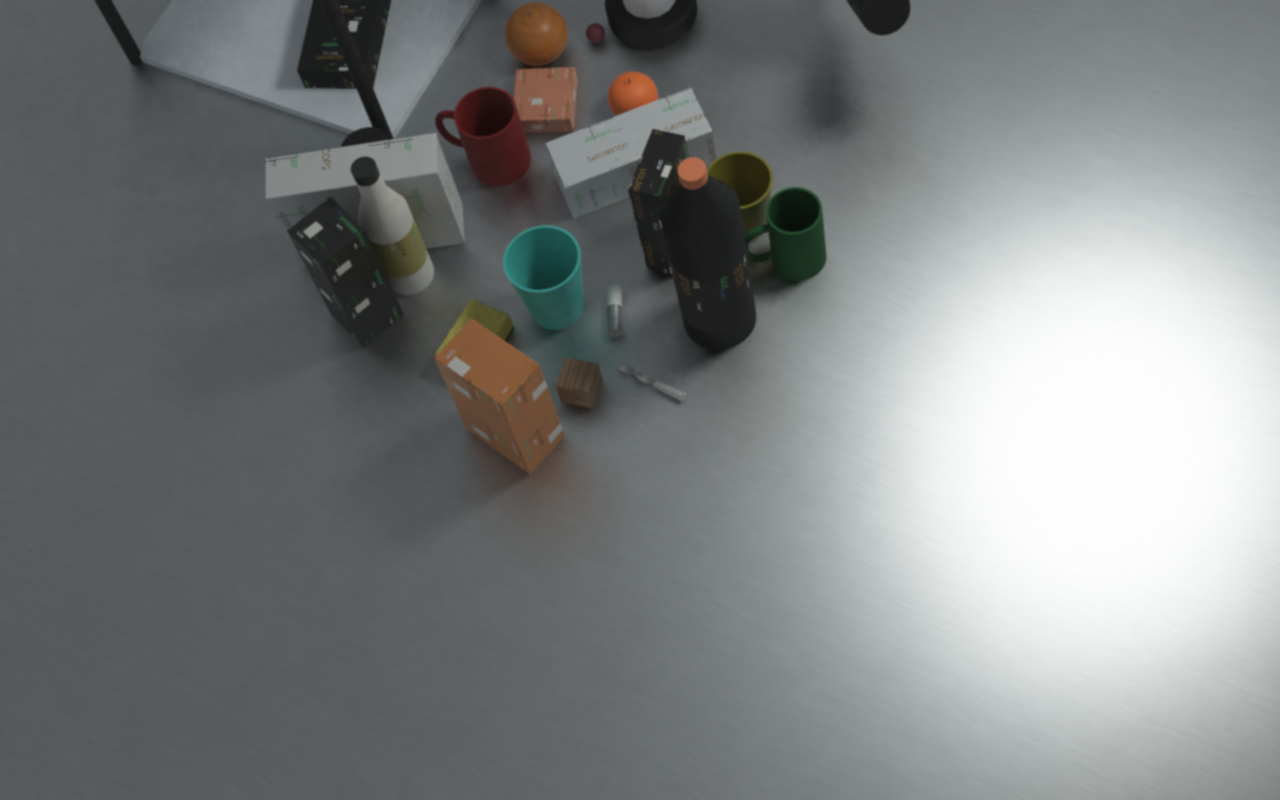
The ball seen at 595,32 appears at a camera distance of 2.57 metres.
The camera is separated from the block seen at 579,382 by 2.31 metres.
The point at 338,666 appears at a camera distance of 2.23 metres.
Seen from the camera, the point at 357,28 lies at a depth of 2.59 metres.
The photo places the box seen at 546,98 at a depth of 2.53 metres.
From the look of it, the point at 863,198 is 2.43 metres from the camera.
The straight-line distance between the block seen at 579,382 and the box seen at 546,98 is 0.42 metres.
